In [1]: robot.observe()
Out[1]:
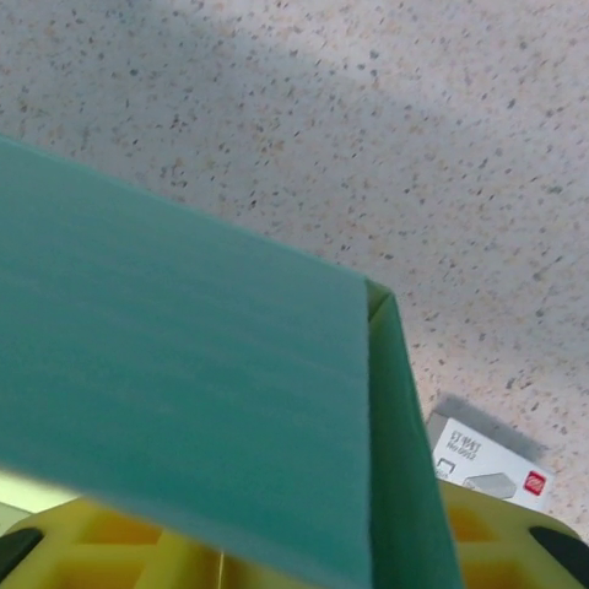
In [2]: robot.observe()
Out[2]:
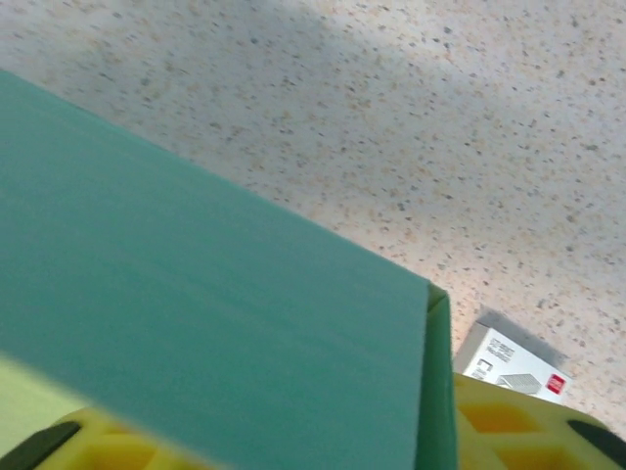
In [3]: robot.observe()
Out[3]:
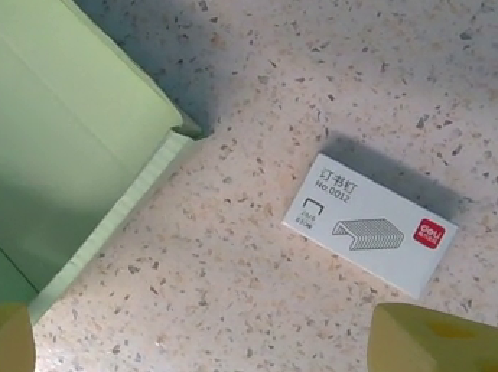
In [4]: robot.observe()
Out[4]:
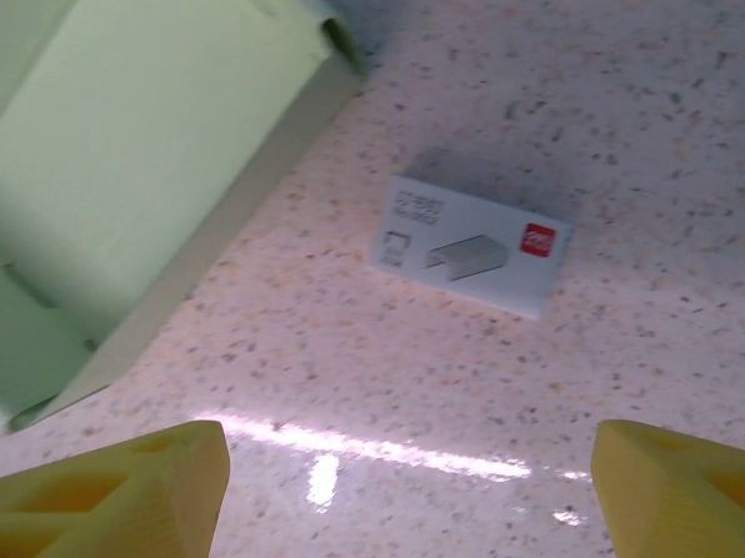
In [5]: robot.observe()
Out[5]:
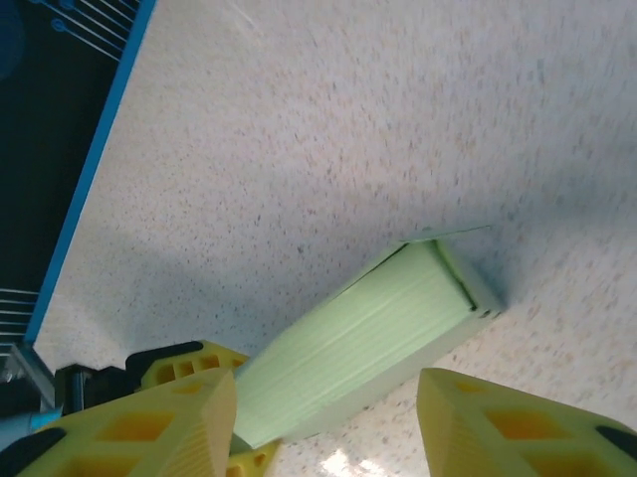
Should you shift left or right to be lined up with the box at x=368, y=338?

right

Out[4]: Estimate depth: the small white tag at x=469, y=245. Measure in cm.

14.3 centimeters

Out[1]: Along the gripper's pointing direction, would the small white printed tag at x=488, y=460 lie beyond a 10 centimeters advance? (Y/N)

N

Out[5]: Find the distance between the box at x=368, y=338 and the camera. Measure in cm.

17.0 centimeters

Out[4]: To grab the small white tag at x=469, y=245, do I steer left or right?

right

